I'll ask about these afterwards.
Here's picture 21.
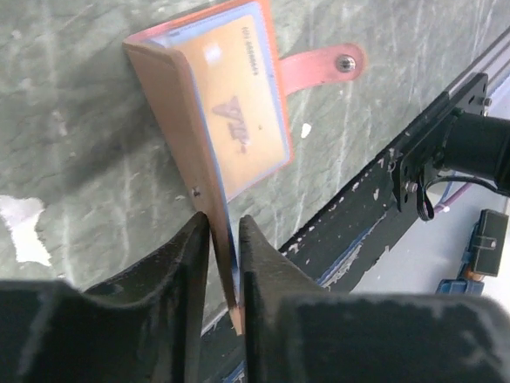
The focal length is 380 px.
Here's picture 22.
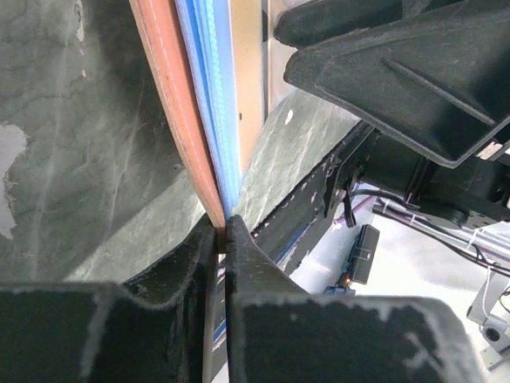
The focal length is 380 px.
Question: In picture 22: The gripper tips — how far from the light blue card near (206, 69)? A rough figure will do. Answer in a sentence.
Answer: The gap is 3 inches.

